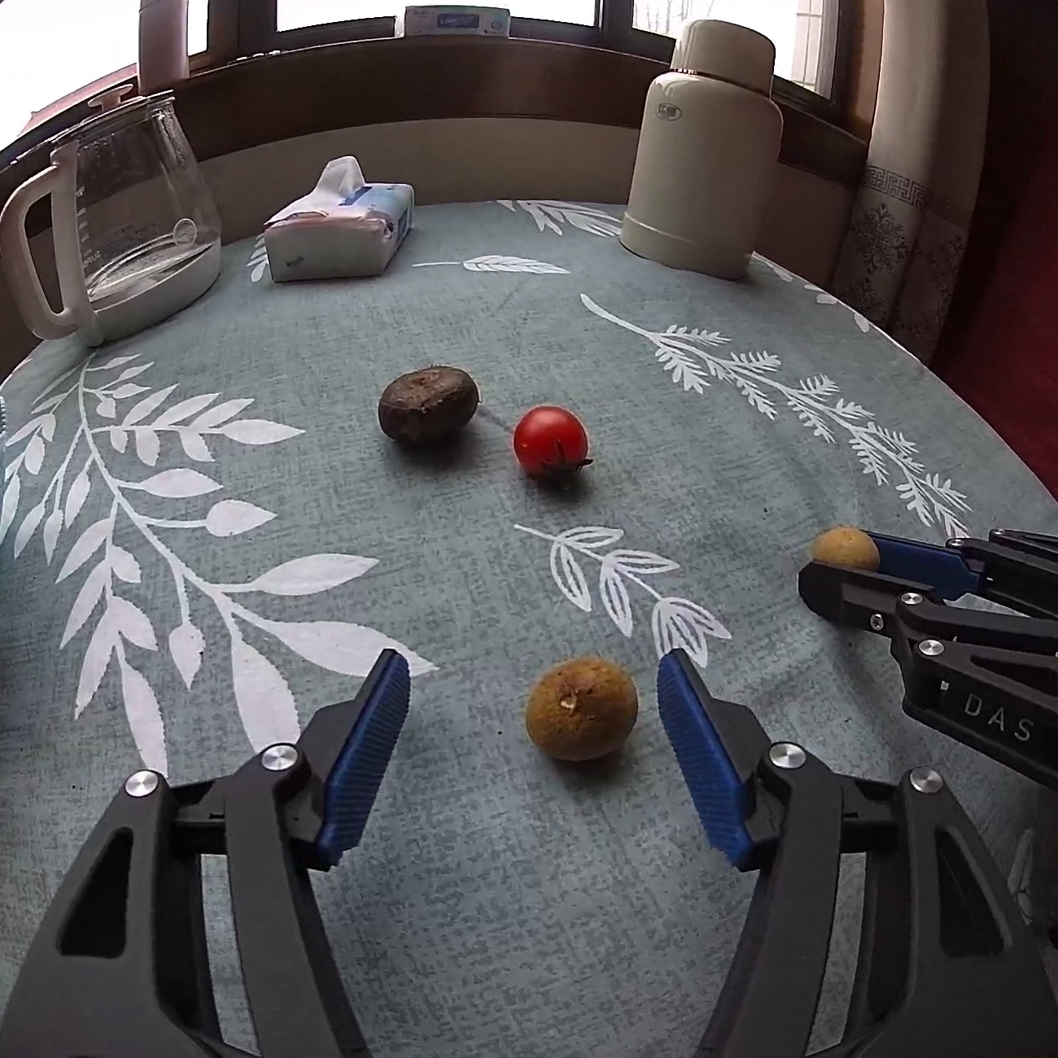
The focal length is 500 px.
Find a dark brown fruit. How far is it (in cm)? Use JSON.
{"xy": [423, 405], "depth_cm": 17.8}
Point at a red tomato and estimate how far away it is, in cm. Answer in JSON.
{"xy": [550, 442], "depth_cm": 17.3}
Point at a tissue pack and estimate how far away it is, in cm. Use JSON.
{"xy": [347, 229], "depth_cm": 28.5}
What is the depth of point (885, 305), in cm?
69.7
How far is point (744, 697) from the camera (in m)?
0.134
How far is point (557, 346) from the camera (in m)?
0.252
